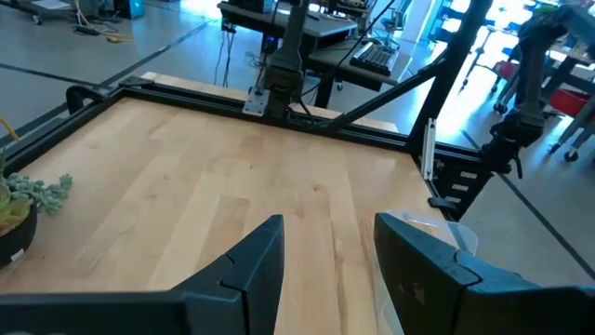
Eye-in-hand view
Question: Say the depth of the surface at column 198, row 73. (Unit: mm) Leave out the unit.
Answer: 3082

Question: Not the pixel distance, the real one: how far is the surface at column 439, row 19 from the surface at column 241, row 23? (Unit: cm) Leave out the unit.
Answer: 438.3

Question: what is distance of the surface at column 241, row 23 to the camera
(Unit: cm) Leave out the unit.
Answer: 120.0

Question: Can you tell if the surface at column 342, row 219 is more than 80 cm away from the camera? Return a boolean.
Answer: false

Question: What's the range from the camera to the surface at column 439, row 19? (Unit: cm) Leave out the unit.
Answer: 450.0

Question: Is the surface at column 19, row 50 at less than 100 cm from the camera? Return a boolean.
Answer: false

